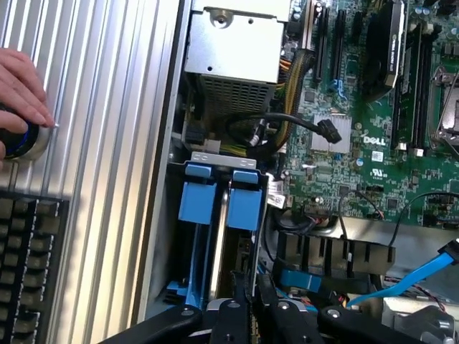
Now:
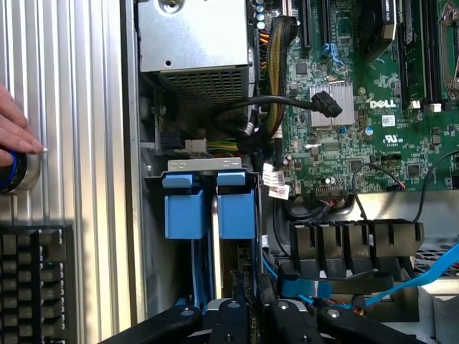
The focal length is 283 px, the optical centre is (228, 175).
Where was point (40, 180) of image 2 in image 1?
[46, 153]
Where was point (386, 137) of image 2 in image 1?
[373, 170]
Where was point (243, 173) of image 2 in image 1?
[256, 174]
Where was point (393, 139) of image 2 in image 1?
[379, 173]
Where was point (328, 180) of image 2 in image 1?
[317, 199]
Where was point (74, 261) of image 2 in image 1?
[63, 236]
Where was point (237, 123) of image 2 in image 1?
[244, 134]
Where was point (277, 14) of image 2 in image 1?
[296, 45]
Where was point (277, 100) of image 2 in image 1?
[289, 119]
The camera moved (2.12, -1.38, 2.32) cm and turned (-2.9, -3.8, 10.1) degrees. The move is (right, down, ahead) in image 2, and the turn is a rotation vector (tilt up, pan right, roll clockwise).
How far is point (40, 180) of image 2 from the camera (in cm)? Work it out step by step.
In image 1: (46, 153)
Lens distortion: small
Corrected for the turn = (46, 153) rotated by (2.9, 3.8, -10.1) degrees = (69, 169)
Disparity in x = 69 - 40 = 29 px
Pixels from centre = 69 - 228 = -159 px
Depth = (focal length × move right - pixels from centre × move ahead) / disparity = (283 × 2.12 - (-159) × 2.32) / 29 = (599.96 - (-368.88)) / 29 = 968.84 / 29 = 33.4 cm
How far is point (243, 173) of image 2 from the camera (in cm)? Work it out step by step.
In image 1: (256, 174)
Lens distortion: small
Corrected for the turn = (256, 174) rotated by (2.9, 3.8, -10.1) degrees = (273, 153)
Disparity in x = 273 - 243 = 30 px
Pixels from centre = 273 - 228 = 45 px
Depth = (focal length × move right - pixels from centre × move ahead) / disparity = (283 × 2.12 - 45 × 2.32) / 30 = (599.96 - 104.4) / 30 = 495.56 / 30 = 16.5 cm
